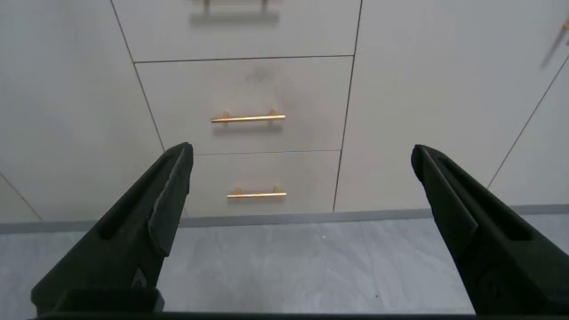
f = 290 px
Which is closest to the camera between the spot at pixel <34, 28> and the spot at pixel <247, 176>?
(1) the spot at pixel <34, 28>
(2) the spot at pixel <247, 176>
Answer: (1)
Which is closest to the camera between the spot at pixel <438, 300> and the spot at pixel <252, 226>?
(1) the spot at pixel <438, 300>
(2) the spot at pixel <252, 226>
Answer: (1)
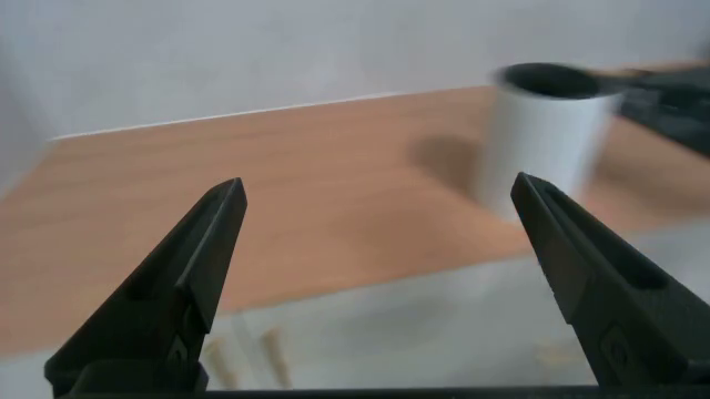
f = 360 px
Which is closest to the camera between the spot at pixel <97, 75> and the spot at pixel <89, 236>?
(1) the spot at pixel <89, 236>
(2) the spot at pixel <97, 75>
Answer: (1)
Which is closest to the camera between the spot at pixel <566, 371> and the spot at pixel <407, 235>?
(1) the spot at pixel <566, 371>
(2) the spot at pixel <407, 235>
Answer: (2)
